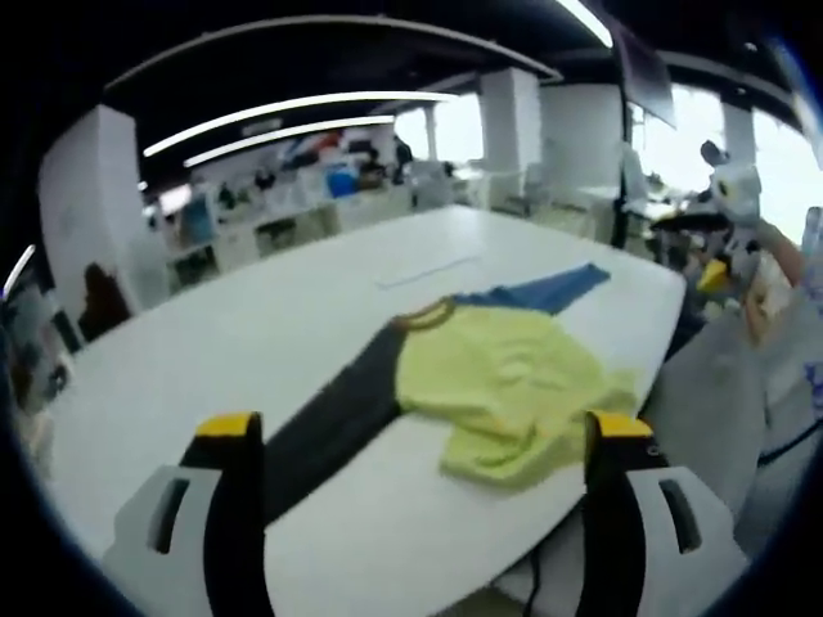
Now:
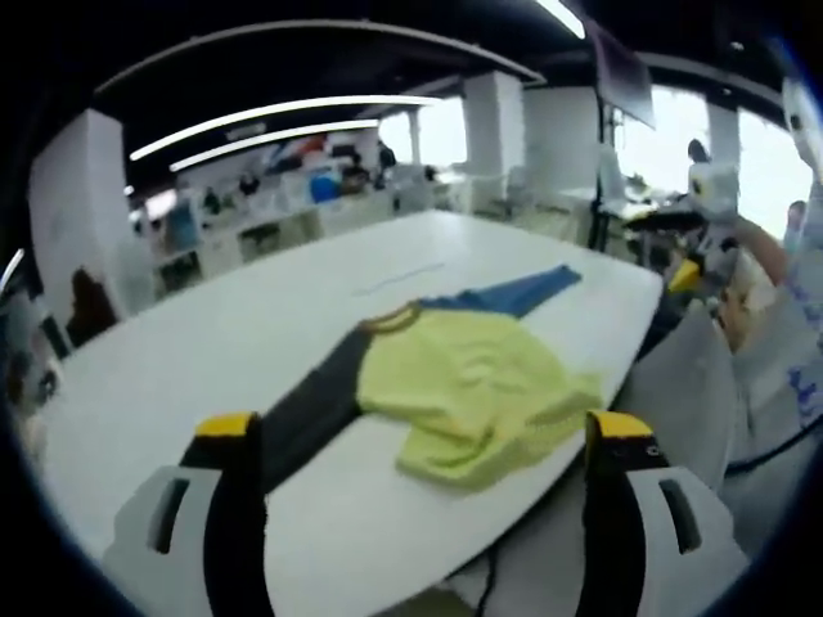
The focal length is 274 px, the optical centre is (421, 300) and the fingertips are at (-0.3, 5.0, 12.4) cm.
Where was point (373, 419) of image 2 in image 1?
[413, 418]
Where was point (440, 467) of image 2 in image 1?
[486, 467]
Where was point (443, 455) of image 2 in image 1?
[489, 455]
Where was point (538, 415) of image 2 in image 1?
[579, 413]
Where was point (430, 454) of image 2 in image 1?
[475, 454]
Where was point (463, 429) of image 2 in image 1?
[507, 428]
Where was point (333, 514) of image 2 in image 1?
[375, 518]
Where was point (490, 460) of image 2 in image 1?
[535, 459]
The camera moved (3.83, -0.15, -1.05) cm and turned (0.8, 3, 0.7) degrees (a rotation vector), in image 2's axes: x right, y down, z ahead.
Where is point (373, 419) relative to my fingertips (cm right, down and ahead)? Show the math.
Match in image 1: (413, 418)
Lens distortion: too large to triangulate
Estimated depth ≈ 34.0 cm
Right of the camera ≈ -6.5 cm
Down from the camera ≈ 16.0 cm
Offset = (right, down, depth) − fingertips = (-6.5, 16.0, 34.0) − (-0.3, 5.0, 12.4) = (-6.2, 11.0, 21.6) cm
Would closing now pinch that exact spot? no
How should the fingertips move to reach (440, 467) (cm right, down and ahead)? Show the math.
Match in image 1: (486, 467)
Lens distortion: too large to triangulate
Estimated depth ≈ 26.0 cm
Right of the camera ≈ 2.1 cm
Down from the camera ≈ 18.4 cm
Offset = (right, down, depth) − fingertips = (2.1, 18.4, 26.0) − (-0.3, 5.0, 12.4) = (2.4, 13.4, 13.6) cm
Would closing now pinch that exact spot? no
